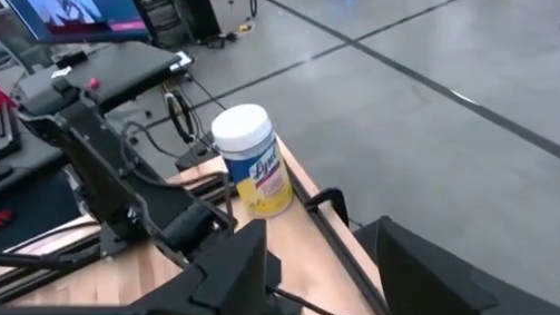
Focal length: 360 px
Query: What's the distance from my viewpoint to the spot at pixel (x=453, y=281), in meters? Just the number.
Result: 0.066
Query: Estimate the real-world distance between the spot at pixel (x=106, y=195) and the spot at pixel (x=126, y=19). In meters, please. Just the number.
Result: 0.549
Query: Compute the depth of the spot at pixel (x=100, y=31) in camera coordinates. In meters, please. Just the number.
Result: 1.103
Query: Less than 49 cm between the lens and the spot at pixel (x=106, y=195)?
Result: no
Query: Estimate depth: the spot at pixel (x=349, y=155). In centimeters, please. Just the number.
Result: 219.0
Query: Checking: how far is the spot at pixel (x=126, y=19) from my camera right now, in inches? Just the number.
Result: 39.2
